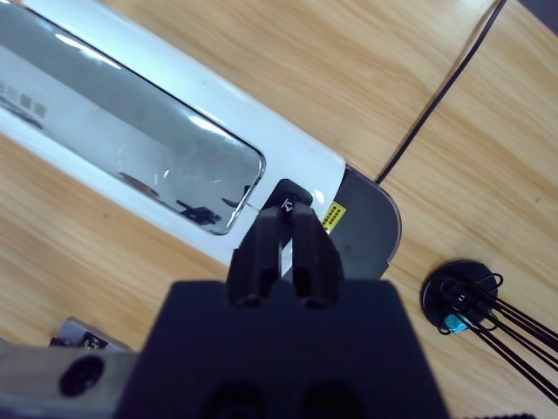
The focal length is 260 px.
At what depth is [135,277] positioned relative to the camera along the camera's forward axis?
37.2 cm

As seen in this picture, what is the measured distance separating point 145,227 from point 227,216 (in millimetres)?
278

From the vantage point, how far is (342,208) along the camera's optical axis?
186 millimetres

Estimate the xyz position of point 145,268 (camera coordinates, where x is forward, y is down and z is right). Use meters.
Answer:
(0.369, 0.067, -0.201)

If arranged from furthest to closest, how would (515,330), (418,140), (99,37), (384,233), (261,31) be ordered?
(515,330) → (418,140) → (261,31) → (384,233) → (99,37)

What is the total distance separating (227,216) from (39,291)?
0.426m

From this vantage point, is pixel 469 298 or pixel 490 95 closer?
pixel 490 95

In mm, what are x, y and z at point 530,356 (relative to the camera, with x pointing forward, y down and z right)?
(404, 218, 396)

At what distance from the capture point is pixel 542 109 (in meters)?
0.331

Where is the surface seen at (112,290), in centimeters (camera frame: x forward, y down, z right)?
(37.5, 10.0, -25.3)

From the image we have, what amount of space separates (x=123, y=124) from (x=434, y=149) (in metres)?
0.353

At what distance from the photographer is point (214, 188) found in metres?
0.132

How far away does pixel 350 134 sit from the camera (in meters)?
0.337

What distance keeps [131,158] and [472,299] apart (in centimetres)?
43.4

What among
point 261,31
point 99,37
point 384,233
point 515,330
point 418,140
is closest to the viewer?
point 99,37

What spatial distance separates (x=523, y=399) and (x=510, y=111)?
47.1 centimetres

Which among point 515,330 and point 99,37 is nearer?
point 99,37

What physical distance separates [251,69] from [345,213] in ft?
0.798

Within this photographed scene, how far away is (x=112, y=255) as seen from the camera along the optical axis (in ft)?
1.198

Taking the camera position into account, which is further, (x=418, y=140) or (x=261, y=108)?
(x=418, y=140)

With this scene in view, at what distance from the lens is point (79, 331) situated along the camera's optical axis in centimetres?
37.6

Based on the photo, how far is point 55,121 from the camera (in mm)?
127

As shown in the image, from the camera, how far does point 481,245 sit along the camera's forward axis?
0.367 meters
